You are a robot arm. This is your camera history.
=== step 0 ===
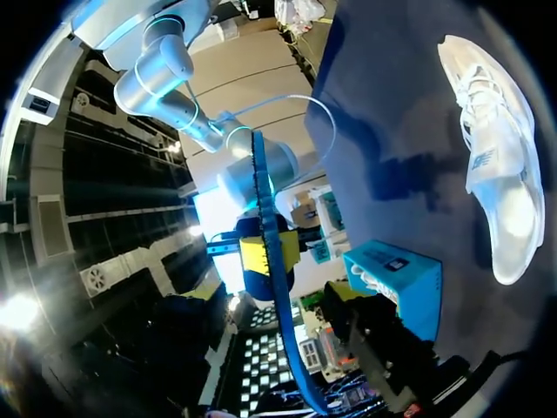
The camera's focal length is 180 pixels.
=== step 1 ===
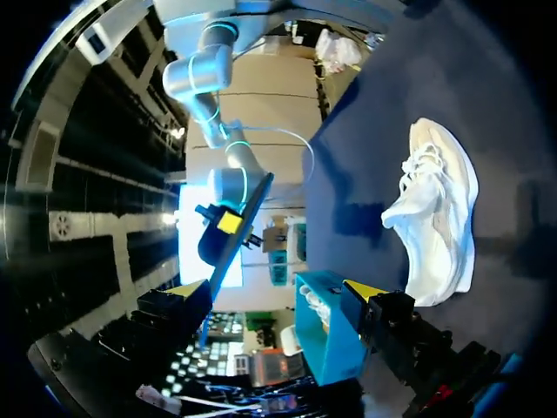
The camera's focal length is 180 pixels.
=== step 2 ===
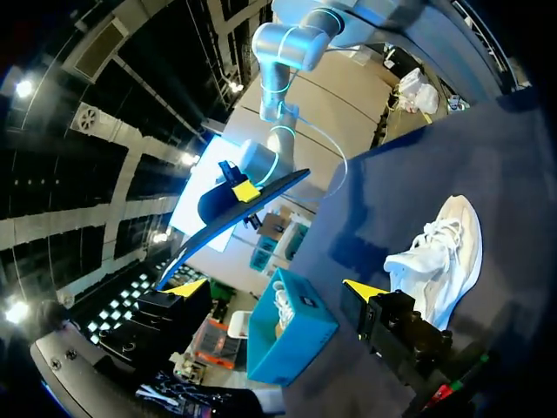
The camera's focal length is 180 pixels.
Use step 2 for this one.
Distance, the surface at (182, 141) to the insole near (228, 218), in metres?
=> Best guess: 6.5 m.
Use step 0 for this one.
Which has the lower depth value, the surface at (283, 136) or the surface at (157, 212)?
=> It's the surface at (283, 136).
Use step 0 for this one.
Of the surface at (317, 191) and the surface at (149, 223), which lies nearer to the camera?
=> The surface at (317, 191), by the look of it.
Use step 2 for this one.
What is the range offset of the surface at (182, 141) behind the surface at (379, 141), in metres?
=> Roughly 3.1 m farther from the camera.
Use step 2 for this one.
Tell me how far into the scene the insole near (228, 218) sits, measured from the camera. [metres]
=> 0.2 m, roughly.
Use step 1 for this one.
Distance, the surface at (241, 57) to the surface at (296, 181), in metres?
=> About 2.2 m apart.
